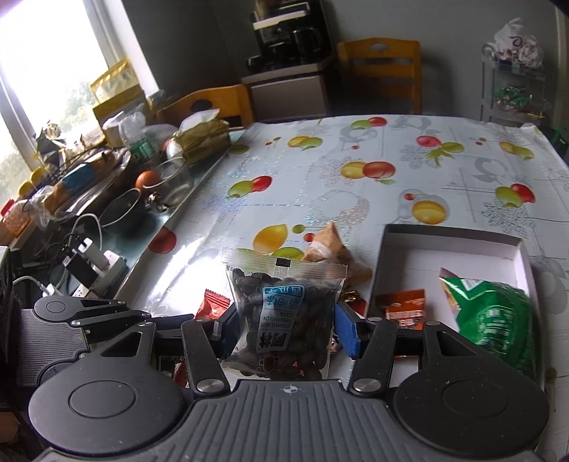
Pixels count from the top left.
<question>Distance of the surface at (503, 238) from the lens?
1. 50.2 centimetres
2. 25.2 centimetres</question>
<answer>2.</answer>
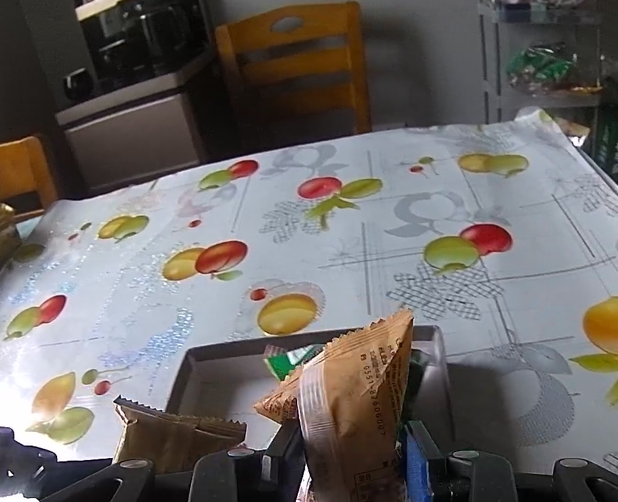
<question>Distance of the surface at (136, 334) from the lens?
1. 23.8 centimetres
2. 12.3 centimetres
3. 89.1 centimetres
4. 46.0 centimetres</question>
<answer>4.</answer>
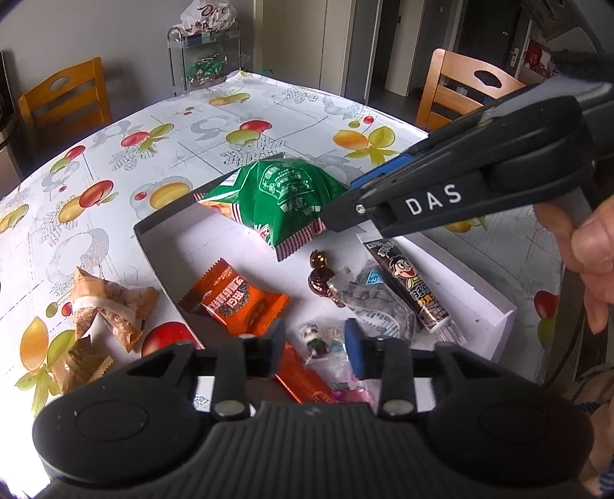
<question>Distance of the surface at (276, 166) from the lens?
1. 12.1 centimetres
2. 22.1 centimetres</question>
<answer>2.</answer>
